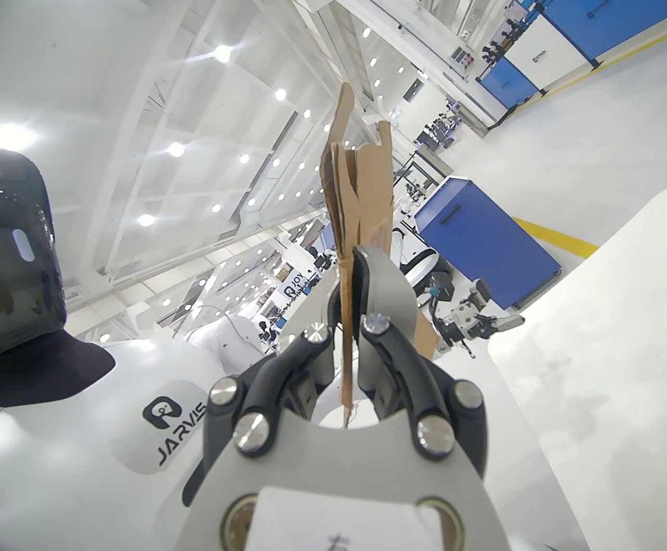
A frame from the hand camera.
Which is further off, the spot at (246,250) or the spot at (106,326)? I'd go with the spot at (246,250).
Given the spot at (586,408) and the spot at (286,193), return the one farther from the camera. The spot at (286,193) is further away.
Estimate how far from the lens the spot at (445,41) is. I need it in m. It's roughly 4.61 meters from the lens.
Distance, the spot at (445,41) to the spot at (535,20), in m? Looks like 1.75 meters.
